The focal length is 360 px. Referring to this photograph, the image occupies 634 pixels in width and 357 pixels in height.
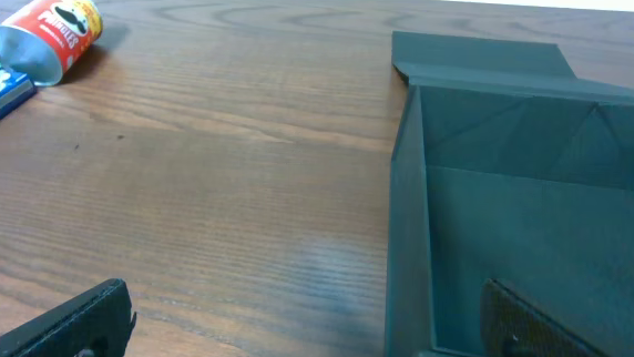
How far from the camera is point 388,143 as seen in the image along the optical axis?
12.90 inches

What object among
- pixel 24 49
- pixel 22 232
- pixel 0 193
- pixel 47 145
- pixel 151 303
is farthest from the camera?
pixel 24 49

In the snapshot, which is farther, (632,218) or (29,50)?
(29,50)

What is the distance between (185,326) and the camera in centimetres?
21.4

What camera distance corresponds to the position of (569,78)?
1.337ft

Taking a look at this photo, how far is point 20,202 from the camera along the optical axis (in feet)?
0.88

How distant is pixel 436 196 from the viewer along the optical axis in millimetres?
287

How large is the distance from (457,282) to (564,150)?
0.450 feet

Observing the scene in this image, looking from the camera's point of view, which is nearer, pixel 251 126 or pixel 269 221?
pixel 269 221

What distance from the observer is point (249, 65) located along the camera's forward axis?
1.346ft

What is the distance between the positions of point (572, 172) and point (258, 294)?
26.0 cm

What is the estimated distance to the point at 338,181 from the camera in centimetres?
29.6

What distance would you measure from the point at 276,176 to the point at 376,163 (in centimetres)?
8.6

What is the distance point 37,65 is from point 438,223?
0.42 metres

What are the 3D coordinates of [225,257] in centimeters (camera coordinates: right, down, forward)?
(-6.3, 5.4, 24.5)

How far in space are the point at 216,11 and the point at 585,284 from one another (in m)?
0.51

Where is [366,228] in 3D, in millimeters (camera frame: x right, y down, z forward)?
(36, 37, 266)

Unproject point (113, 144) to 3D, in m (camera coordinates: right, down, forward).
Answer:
(-0.184, -0.031, 0.315)

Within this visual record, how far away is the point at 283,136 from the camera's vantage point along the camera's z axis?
32.9cm

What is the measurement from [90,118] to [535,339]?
1.269 feet

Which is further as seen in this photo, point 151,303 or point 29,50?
point 29,50

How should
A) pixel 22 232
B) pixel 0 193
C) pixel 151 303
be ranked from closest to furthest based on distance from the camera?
1. pixel 151 303
2. pixel 22 232
3. pixel 0 193

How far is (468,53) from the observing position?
0.44 metres
